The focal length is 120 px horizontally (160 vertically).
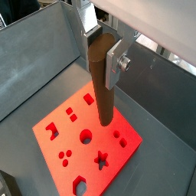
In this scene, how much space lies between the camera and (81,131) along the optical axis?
0.348 m

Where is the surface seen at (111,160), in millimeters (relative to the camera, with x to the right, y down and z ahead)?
(40, 121, 307)

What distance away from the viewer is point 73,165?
30.3 cm

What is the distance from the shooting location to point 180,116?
359mm

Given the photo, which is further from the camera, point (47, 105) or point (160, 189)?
point (47, 105)

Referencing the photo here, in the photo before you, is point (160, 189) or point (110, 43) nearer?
point (110, 43)

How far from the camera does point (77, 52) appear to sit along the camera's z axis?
57.7 cm

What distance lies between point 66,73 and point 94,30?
0.423 m

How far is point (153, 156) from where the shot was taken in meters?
0.357

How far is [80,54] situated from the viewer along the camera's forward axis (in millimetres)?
580

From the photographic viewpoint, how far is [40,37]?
0.501m

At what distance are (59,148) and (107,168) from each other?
134 millimetres

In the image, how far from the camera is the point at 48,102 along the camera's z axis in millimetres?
461

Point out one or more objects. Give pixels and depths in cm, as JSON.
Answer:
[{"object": "red block", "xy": [86, 139], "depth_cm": 37.6}]

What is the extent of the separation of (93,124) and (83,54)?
303 mm

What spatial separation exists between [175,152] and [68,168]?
1.045 feet

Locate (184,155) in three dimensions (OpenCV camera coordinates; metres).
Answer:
(0.268, 0.131, 0.356)

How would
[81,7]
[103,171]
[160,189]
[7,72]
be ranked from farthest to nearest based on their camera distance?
[7,72] > [160,189] > [103,171] > [81,7]
